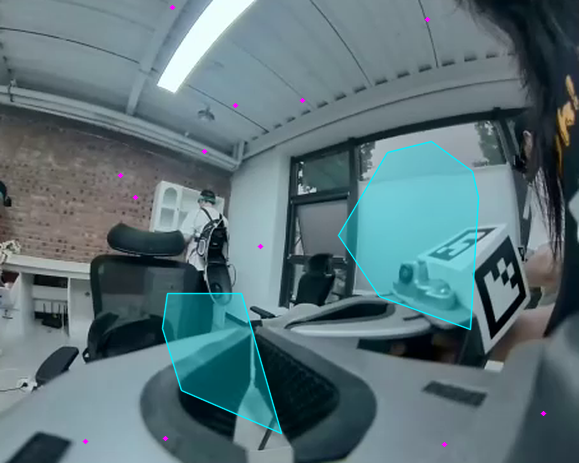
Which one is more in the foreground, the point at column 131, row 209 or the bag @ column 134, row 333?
the bag @ column 134, row 333
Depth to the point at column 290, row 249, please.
8.9 ft
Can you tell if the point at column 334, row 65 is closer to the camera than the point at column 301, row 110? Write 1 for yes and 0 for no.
1
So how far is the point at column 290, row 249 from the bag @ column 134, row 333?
7.4 ft
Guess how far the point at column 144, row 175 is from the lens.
7.0 ft
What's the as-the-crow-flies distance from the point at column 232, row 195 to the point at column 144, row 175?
4.8 ft
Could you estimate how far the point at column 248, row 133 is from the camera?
8.9 ft
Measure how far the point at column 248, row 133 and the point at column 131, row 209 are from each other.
6.7 ft
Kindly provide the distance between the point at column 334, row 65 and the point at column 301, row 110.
2.5 ft
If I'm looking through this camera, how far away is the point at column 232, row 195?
10.5 ft
